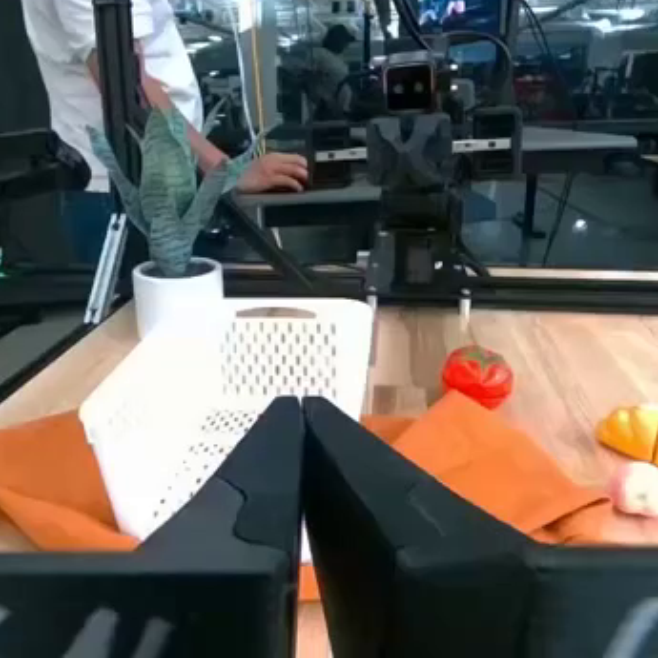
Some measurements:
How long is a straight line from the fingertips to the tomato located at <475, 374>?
401 mm

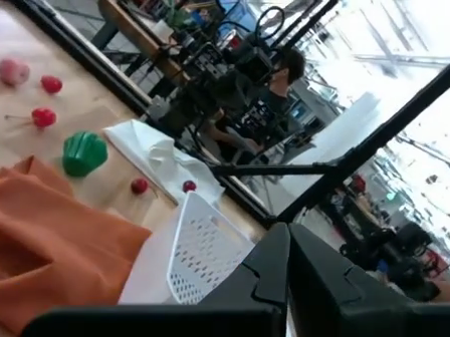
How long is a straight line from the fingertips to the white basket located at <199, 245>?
313 mm

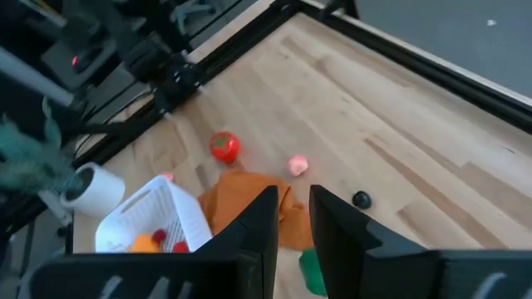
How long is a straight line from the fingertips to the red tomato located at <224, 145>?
376 mm

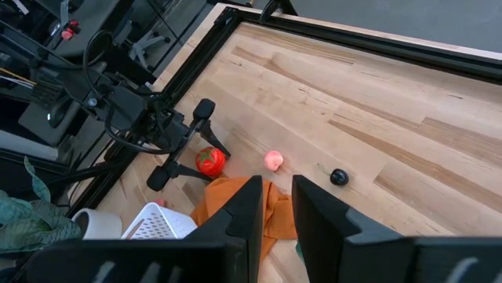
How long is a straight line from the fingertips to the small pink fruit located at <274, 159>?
309 mm

